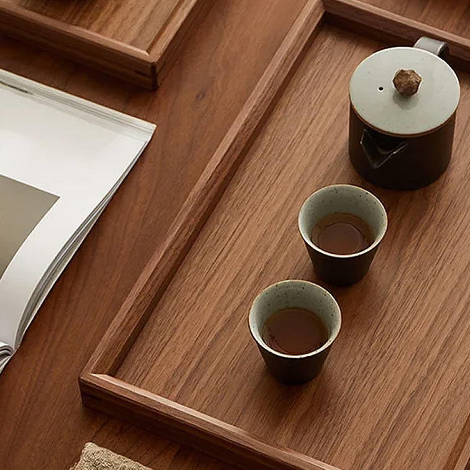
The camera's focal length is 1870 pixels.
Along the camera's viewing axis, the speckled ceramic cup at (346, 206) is 153.6 centimeters out.
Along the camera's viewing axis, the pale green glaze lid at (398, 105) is 153.5 centimeters out.
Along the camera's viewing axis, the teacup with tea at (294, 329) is 149.0 centimeters out.
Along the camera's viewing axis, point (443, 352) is 152.7 centimeters out.
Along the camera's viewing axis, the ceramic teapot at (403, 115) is 153.2 centimeters out.
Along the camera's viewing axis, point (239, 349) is 152.5 centimeters out.
